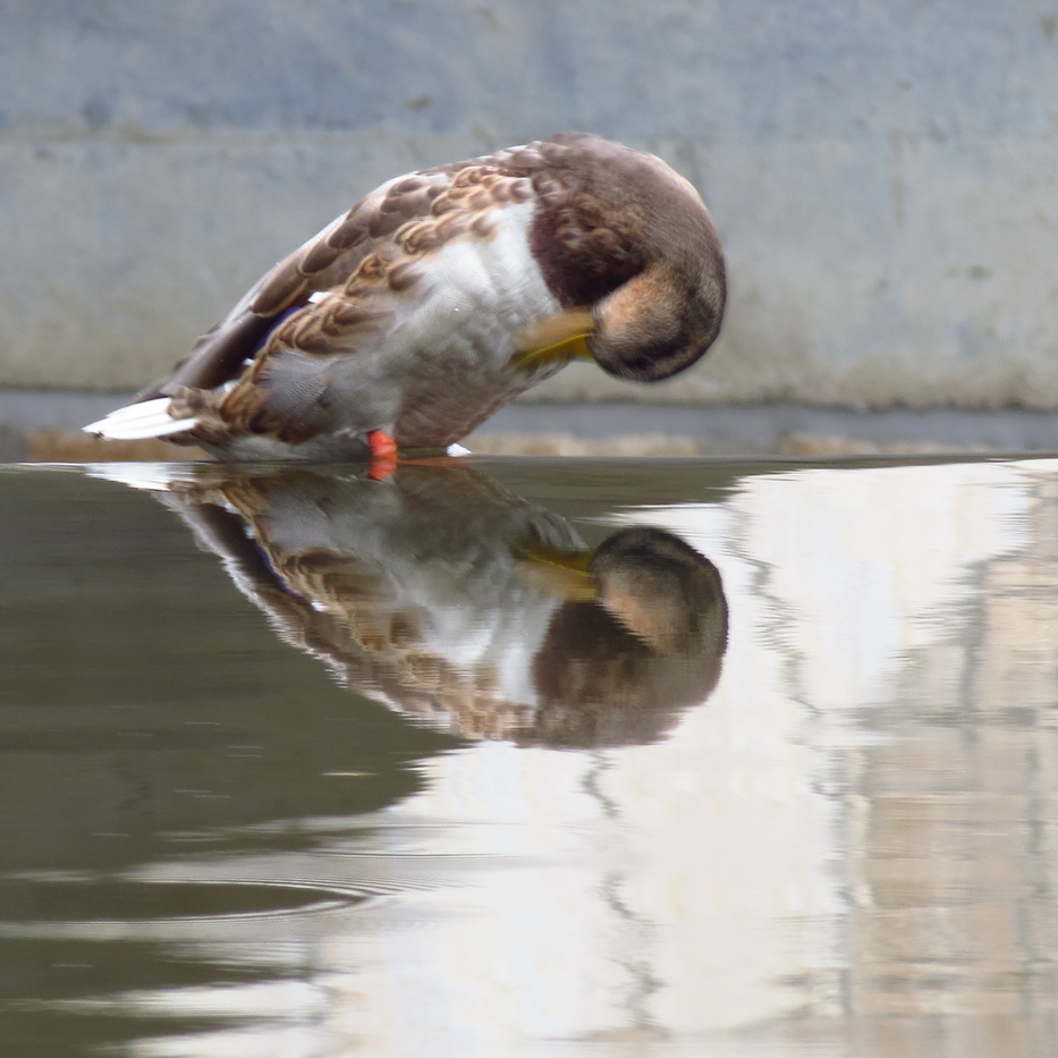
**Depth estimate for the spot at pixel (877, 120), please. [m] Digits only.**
2.28

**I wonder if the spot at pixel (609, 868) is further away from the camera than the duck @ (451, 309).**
No.

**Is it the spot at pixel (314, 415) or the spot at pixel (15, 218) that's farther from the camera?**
spot at pixel (15, 218)

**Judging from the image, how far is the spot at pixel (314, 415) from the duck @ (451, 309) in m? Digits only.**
0.13

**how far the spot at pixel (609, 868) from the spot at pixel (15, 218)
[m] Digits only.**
1.56

